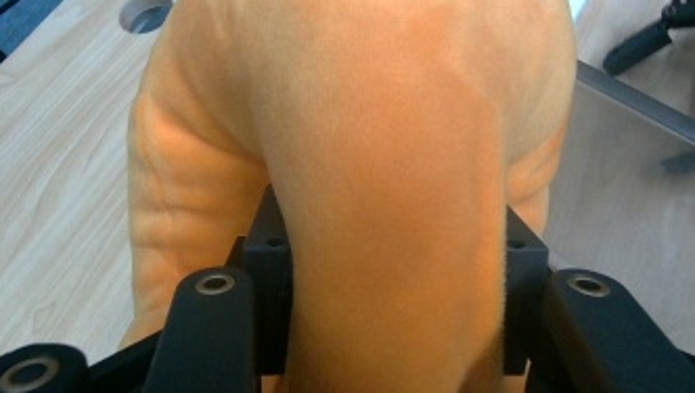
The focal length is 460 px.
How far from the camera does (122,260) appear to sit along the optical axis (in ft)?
0.983

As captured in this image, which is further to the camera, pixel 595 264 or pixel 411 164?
pixel 595 264

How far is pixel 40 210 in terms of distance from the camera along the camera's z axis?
320mm

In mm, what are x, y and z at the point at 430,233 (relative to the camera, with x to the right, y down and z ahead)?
(13, 6, 71)

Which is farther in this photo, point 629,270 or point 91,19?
point 91,19

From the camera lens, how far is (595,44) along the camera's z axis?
341 mm

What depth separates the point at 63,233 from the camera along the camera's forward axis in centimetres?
31.1

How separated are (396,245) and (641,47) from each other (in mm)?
322

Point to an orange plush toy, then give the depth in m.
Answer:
(361,155), 0.070 m

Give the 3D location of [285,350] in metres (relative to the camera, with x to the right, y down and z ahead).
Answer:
(-0.011, 0.028, 0.083)

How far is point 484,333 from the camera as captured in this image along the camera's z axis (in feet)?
0.241

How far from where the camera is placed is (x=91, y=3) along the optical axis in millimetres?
406

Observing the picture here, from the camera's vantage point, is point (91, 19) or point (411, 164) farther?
point (91, 19)

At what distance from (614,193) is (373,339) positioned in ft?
0.912

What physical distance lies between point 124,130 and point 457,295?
0.337 meters

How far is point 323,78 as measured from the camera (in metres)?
0.072

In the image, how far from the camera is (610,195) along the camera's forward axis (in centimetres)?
29.3
